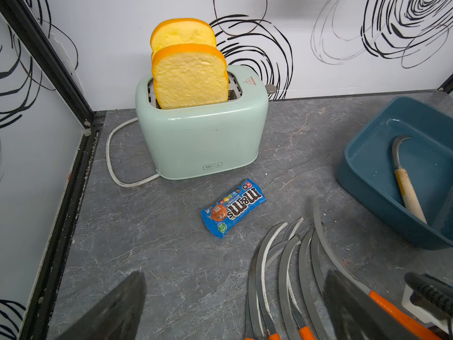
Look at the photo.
Query: What direction, left or right, puts the gripper in line with the toaster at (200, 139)?
Result: Easy: left.
Query: What forward distance along the approach axis separates the fingertips from the toaster? (Unit: m) No need to be exact.
Result: Around 0.25 m to go.
